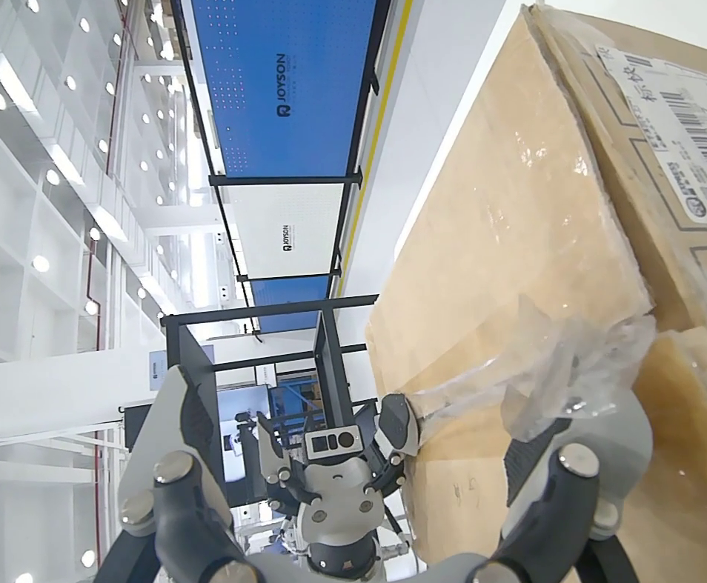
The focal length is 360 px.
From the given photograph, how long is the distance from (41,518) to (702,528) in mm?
5189

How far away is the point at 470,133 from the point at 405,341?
162mm

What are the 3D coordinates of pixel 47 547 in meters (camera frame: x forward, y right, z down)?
(3.398, -3.122, 2.582)

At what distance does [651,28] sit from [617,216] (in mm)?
229

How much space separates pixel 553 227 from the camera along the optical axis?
12.1cm

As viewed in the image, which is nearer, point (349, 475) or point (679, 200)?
point (679, 200)

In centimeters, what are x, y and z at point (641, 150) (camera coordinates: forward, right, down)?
(10.2, 8.7, -4.3)

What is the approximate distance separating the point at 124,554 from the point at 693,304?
143 mm

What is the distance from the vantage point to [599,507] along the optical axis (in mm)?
68

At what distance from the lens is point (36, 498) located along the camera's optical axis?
3446 millimetres

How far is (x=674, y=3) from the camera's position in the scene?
7.97 inches

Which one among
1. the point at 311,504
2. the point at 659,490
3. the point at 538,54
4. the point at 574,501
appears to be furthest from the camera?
the point at 311,504

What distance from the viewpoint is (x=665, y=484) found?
3.36 inches

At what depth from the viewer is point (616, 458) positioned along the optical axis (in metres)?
0.070

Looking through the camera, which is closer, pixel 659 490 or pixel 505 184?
pixel 659 490

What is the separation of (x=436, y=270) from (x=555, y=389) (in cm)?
13.5

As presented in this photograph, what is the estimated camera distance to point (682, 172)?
0.101 m

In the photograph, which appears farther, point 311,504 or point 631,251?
point 311,504

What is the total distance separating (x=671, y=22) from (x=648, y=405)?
0.263 meters

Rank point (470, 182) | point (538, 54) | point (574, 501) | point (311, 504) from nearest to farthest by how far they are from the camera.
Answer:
point (574, 501), point (538, 54), point (470, 182), point (311, 504)

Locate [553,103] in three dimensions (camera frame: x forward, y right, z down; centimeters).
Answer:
(11.6, 6.6, -6.3)

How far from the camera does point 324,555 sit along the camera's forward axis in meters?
0.279

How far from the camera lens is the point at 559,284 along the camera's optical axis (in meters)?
0.120
